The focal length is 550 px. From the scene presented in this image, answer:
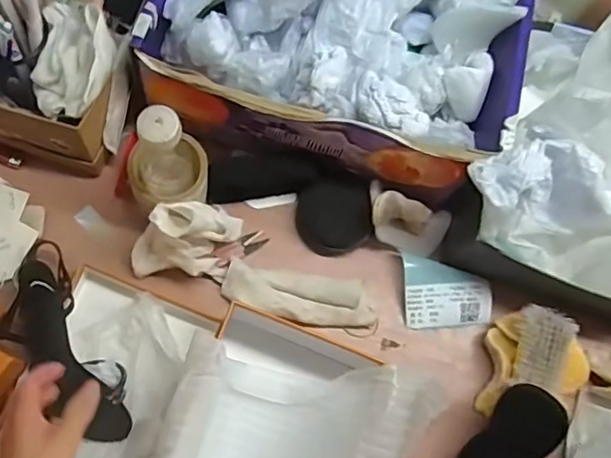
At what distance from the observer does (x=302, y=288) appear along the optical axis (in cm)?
64.7

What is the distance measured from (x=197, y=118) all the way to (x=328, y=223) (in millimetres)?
199

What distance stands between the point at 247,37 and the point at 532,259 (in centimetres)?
39.8

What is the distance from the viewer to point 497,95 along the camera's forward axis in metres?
0.643

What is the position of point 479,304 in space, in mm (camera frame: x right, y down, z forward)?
(196, 89, 673)

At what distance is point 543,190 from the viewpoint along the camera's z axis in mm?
588

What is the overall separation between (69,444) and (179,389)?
11.9cm

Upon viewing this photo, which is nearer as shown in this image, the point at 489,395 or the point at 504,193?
the point at 504,193

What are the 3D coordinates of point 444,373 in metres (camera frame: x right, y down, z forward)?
(0.150, 0.162, 0.642)

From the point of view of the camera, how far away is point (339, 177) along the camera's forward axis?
0.660 m

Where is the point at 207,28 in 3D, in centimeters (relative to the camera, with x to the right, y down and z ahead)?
(-10.7, -21.1, 58.0)

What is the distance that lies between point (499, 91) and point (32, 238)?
0.550 metres

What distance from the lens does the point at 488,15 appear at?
66.0 centimetres

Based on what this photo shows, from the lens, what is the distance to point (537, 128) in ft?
2.019

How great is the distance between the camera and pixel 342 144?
2.025 feet

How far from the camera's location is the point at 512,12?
0.642 m

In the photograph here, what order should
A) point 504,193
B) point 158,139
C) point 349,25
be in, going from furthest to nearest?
point 349,25
point 504,193
point 158,139

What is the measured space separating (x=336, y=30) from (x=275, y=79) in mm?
85

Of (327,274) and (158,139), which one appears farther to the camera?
(327,274)

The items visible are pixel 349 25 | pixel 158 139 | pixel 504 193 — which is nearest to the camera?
pixel 158 139

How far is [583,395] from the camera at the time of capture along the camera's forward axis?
2.177 feet

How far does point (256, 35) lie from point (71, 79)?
0.217m
